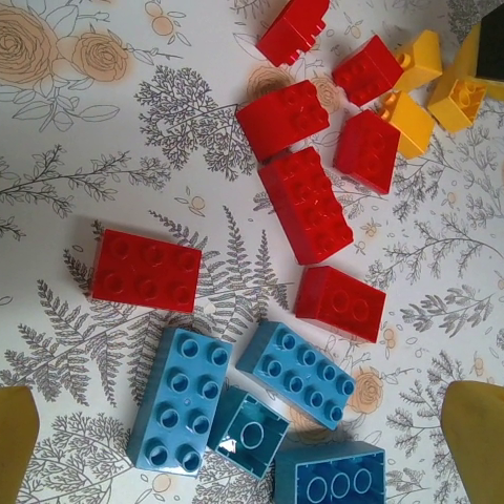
Scanning the photo from the right edge inward, does the blue brick at [170, 431] show up later than the light blue lego at [343, 473]?
Yes
Ignoring the half of the frame that the blue brick at [170, 431] is in, which half remains to look at, left or right?
Right
If this picture were projected onto a translucent screen, which side would the red lego at [142, 272] be on for someone watching from behind it: left or right?
Right
To stack the light blue lego at [343, 473] on top of the red lego at [142, 272], which way across the picture must the light blue lego at [343, 473] be moved, right or left?
Left
If a printer prints this photo starting from its top edge, which of the blue brick at [170, 431] or the red lego at [142, 272] gets printed first?
The red lego
